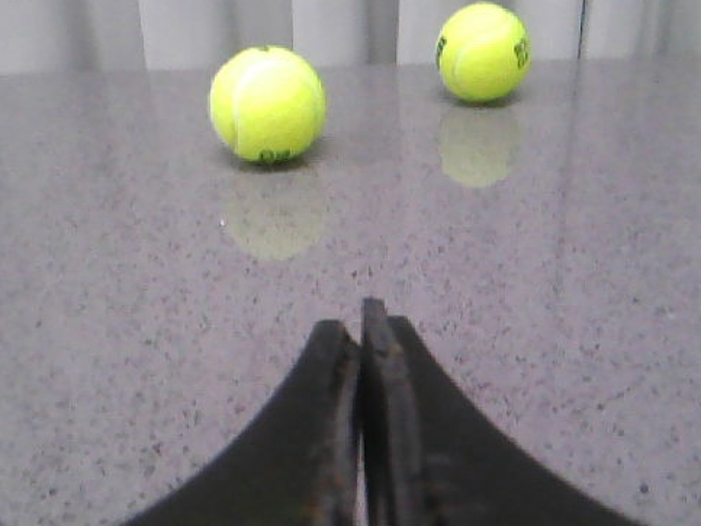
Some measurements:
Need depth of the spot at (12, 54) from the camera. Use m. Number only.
0.649

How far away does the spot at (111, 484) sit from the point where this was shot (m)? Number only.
0.213

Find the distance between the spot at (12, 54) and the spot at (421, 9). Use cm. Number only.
37.7

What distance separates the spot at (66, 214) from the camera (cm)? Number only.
38.3

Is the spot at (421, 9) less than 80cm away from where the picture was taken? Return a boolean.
True

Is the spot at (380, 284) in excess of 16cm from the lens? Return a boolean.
True

